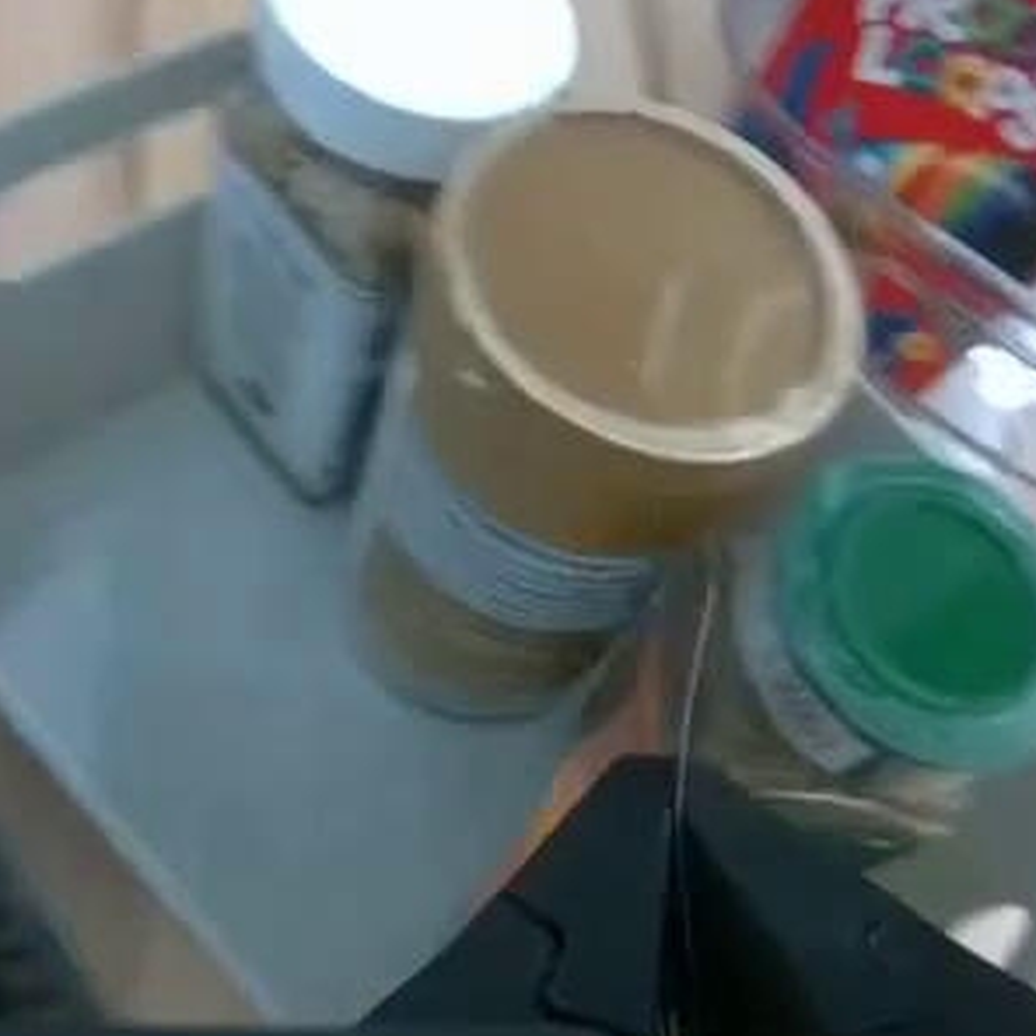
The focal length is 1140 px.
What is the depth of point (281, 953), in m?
0.204
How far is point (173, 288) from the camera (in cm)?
21.6
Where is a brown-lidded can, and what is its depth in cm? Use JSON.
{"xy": [631, 358], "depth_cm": 14.7}
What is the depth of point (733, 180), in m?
0.160
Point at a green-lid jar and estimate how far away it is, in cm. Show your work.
Position in the image: (897, 673)
Opposite edges: (770, 529), (978, 775)
Size in pixels = √((978 − 770)² + (775 − 529)²) = 322 px
True size ≈ 3.9 cm
Distance from the camera = focal length × true size ÷ size in pixels = 1140 × 3.9 ÷ 322 = 13.8 cm
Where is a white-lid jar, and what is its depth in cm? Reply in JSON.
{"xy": [407, 54], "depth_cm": 15.4}
